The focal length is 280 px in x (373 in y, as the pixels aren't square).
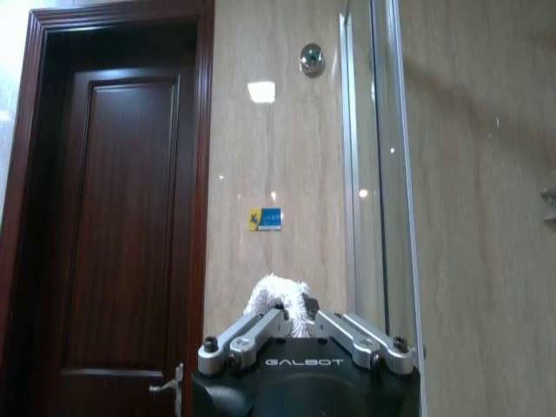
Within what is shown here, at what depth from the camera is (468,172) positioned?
41.08 inches

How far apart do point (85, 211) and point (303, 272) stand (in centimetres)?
94.6

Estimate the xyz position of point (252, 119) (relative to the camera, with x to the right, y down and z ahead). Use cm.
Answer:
(-11.4, -28.7, 112.8)

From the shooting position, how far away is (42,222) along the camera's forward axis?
1.19 m

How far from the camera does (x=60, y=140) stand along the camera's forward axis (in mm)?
1253

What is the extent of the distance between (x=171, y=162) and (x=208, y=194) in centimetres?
23.2

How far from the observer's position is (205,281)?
105.0 centimetres

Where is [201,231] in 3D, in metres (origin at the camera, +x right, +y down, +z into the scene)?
(-0.302, 0.045, 1.073)

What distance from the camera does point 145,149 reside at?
121.7 cm

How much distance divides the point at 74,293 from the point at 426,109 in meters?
1.51

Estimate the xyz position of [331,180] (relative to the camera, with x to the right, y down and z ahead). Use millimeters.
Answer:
(189, -99, 1062)

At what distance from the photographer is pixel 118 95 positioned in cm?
126.2

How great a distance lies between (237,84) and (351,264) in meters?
0.69

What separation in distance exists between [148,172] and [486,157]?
4.384 feet

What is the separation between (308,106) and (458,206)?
2.035 feet

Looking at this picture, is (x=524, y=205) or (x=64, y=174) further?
(x=64, y=174)

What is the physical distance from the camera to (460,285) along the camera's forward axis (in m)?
0.99

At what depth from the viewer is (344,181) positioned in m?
1.04

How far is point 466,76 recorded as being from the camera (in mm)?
1097
